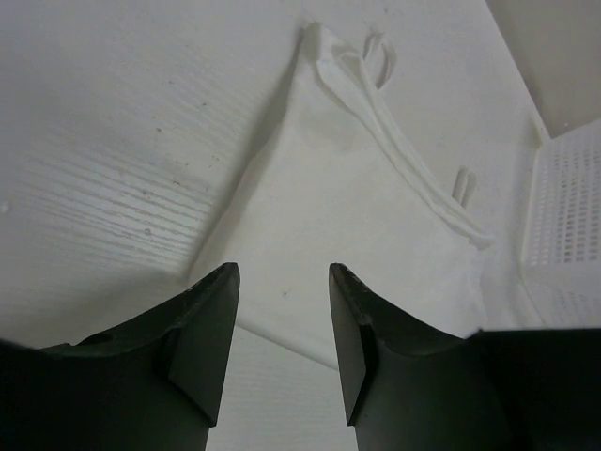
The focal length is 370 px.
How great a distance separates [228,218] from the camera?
0.614ft

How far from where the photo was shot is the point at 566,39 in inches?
21.84

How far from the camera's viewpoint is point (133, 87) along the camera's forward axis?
0.156 meters

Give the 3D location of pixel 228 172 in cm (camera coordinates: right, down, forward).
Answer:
(-3.3, -3.0, 18.9)

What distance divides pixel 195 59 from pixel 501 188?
462 mm

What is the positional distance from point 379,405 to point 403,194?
0.262 m

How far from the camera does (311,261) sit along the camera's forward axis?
0.229m

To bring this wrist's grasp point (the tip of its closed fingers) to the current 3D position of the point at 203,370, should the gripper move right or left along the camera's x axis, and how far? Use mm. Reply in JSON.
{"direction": "left", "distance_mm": 20}

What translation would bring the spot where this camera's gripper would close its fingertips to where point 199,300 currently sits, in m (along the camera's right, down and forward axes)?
(-0.022, 0.003, -0.047)

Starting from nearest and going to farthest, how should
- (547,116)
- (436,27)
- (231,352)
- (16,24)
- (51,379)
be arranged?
1. (51,379)
2. (16,24)
3. (231,352)
4. (436,27)
5. (547,116)

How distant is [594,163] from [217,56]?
1.958 ft

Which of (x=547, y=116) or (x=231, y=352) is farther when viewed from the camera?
(x=547, y=116)

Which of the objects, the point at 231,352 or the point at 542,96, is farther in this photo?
the point at 542,96

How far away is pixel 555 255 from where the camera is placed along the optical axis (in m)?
0.498

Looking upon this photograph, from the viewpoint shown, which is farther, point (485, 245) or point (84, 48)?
point (485, 245)

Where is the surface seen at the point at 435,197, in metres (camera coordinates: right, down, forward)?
(0.138, -0.032, 0.356)

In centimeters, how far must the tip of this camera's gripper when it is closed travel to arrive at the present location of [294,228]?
7.2

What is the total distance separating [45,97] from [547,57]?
2.371 ft

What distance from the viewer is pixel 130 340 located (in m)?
0.073

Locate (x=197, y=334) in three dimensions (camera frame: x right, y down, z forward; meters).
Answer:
(-0.025, 0.027, 0.095)

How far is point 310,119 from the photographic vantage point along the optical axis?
0.234 meters

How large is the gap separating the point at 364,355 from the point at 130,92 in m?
0.143

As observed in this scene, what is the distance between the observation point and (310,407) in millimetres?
223

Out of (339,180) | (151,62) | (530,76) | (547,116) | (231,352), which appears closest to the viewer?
(151,62)

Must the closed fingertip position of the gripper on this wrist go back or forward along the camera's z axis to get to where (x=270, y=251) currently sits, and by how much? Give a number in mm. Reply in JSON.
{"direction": "forward", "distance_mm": 56}

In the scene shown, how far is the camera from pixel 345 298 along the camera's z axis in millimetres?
107

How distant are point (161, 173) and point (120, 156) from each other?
0.061ft
